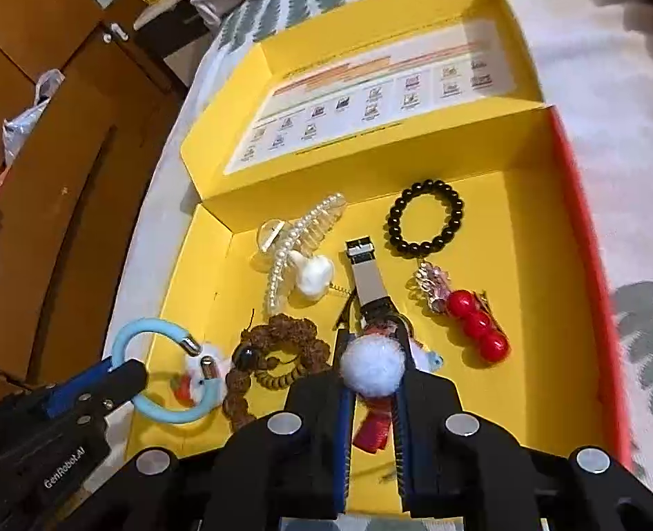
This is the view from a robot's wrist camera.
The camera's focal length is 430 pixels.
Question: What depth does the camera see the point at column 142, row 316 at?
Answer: 43.7cm

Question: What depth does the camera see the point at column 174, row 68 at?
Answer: 150.1cm

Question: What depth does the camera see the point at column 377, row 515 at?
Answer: 22.5cm

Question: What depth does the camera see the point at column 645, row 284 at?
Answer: 21.0cm

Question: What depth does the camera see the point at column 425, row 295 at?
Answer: 28.3cm

